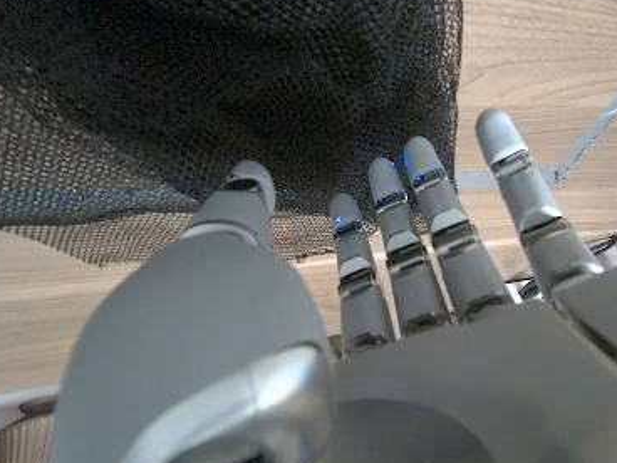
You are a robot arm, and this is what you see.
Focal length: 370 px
The depth of pixel (549, 128) is 11 inches.
The depth of pixel (20, 205) is 9 inches.
The depth of pixel (7, 254) is 10 inches.
